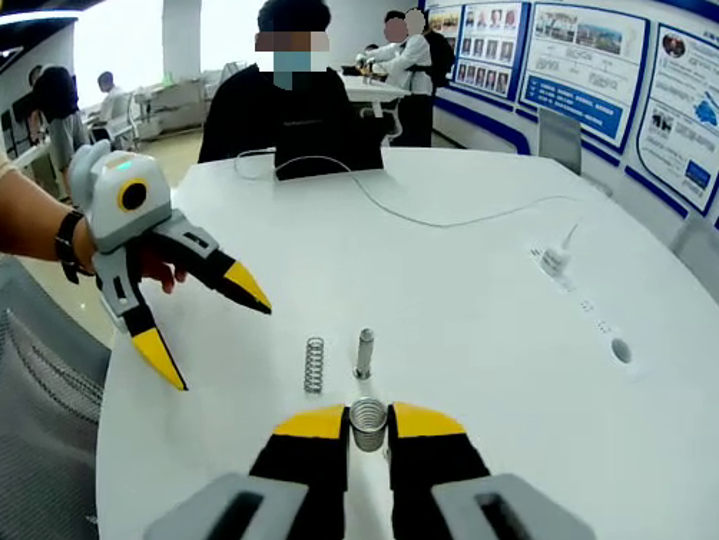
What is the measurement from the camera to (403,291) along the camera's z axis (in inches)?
13.57

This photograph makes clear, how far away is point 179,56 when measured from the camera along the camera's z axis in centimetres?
295.6

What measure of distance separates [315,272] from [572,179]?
2.891 ft

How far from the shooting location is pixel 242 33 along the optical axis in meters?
3.028

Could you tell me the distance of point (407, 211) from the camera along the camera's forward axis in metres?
0.488

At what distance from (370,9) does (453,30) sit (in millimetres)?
1407

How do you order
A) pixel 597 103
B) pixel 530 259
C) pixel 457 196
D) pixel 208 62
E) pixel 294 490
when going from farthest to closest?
pixel 208 62 > pixel 597 103 > pixel 457 196 > pixel 530 259 > pixel 294 490

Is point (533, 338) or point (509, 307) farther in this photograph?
point (509, 307)

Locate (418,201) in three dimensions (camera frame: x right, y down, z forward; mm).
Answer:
(105, -122, 521)

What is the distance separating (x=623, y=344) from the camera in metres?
0.281

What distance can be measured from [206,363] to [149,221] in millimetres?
140

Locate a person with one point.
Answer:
(292, 118)

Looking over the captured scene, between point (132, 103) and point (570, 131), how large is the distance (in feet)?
16.782

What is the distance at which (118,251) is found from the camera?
0.606 ft

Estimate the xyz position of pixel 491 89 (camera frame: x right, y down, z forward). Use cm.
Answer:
(134.9, -185.3, 248.5)

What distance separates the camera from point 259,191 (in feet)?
1.708

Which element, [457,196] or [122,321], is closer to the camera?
[122,321]

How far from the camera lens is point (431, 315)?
0.318 m
